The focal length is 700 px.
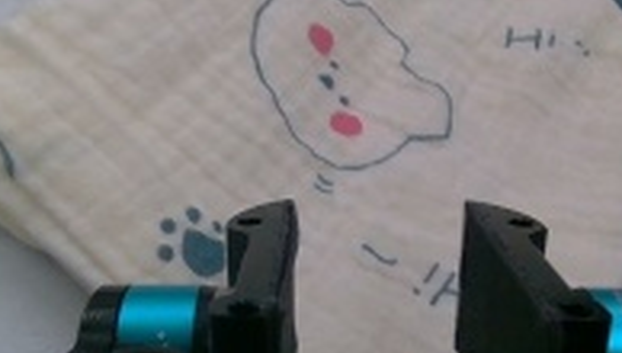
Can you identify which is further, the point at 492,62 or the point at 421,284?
the point at 492,62

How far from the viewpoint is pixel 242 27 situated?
175mm

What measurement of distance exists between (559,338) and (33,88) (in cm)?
11.4

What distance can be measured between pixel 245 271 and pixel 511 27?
15.9 cm

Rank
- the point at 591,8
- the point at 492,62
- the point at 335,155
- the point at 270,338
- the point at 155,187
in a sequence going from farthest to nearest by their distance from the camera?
the point at 591,8 → the point at 492,62 → the point at 335,155 → the point at 155,187 → the point at 270,338

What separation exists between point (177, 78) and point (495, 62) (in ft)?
0.31

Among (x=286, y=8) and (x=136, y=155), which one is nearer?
(x=136, y=155)

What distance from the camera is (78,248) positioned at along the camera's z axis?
13.2 cm

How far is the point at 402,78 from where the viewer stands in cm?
19.1

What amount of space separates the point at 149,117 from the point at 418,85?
0.248ft

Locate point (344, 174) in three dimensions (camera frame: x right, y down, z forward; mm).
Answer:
(8, 0, 166)

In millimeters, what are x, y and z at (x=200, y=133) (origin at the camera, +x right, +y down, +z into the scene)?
(-25, -9, 156)

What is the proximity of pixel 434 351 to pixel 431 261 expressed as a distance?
22mm

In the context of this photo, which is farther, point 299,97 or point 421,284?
point 299,97

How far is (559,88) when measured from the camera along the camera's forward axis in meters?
0.20

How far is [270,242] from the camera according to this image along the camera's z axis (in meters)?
0.09

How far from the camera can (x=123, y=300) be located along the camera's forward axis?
0.266 ft

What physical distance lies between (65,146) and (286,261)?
71 millimetres

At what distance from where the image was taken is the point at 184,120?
156mm

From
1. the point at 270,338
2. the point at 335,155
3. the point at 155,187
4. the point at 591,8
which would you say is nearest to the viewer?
the point at 270,338

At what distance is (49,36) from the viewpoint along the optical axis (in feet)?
0.49

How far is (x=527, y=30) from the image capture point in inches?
8.44

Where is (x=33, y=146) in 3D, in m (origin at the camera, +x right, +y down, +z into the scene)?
(-0.054, -0.006, 0.135)
